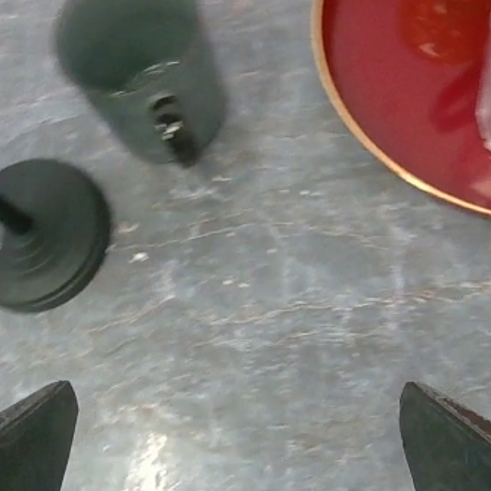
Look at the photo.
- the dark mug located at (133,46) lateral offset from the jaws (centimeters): left by 7.1
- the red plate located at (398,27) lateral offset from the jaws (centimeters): right by 11.1
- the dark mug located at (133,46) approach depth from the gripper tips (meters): 0.315
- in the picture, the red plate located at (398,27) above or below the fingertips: above
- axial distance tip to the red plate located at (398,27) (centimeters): 32.5
